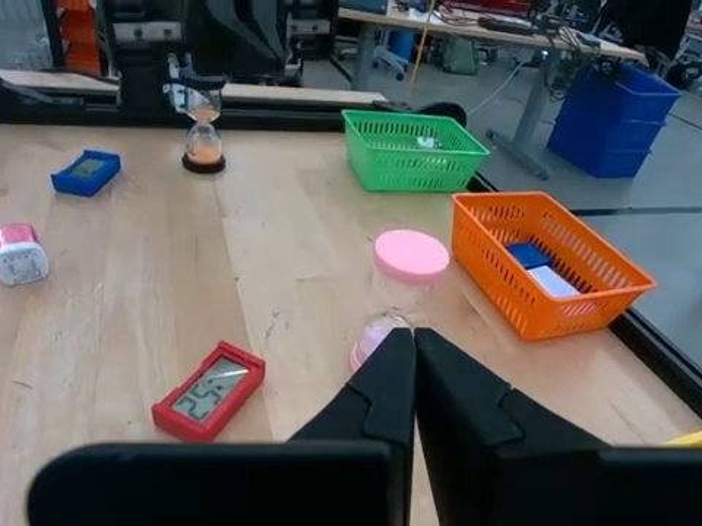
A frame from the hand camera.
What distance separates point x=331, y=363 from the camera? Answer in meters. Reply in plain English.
The camera is 0.326 meters from point x=331, y=363.
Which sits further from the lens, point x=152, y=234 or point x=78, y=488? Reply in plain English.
Point x=152, y=234 is the farther one.
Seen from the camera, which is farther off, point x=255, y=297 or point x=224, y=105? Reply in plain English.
That's point x=224, y=105.
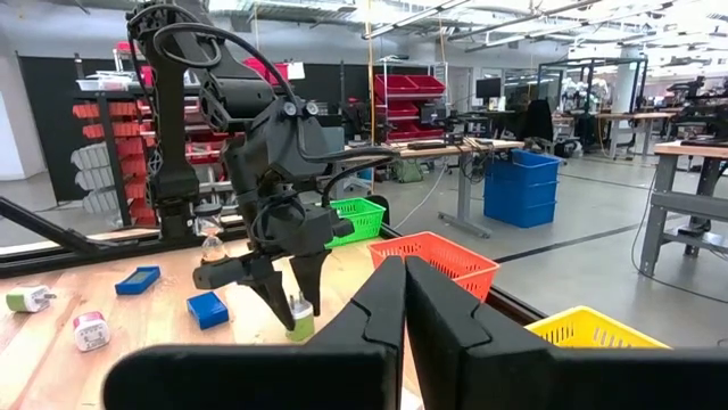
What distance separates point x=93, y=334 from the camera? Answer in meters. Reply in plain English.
The camera is 0.405 meters from point x=93, y=334.
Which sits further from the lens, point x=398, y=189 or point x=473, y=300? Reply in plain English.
Point x=398, y=189 is the farther one.
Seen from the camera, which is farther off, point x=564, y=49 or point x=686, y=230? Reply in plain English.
That's point x=564, y=49.
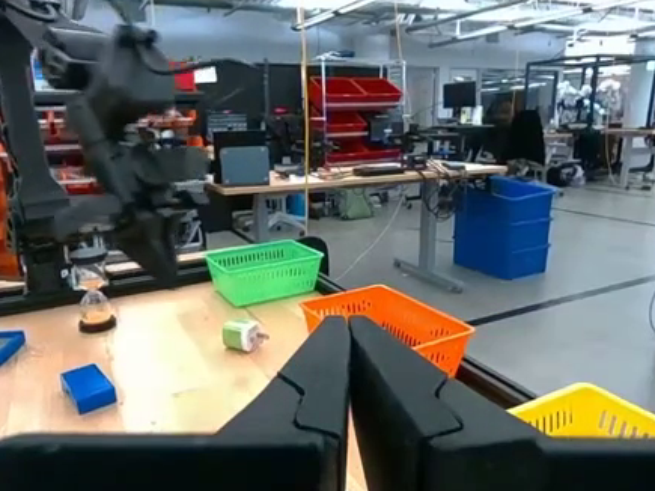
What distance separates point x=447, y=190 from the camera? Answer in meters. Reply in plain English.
The camera is 3.111 meters from point x=447, y=190.
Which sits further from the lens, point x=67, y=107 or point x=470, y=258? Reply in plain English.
Point x=470, y=258 is the farther one.
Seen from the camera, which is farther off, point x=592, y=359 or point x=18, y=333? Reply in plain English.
That's point x=592, y=359.
